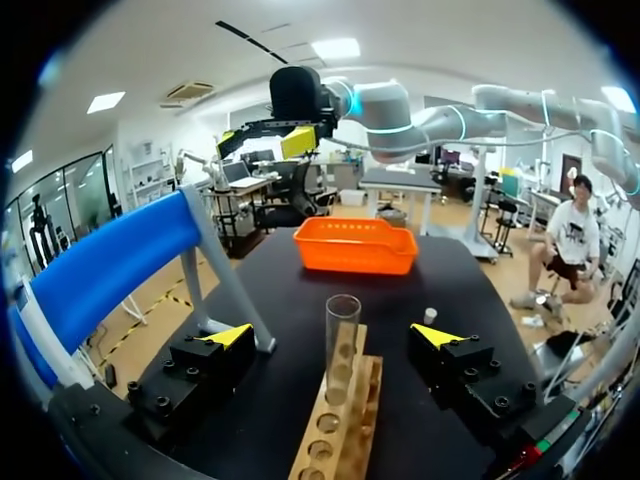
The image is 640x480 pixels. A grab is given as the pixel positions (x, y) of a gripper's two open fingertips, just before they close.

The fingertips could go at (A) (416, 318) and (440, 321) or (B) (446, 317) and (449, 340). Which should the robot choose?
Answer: A

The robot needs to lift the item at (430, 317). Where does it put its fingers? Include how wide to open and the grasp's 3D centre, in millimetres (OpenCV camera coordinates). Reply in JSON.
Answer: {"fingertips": [[418, 316], [438, 323]], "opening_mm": 43, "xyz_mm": [184, 131, 352]}

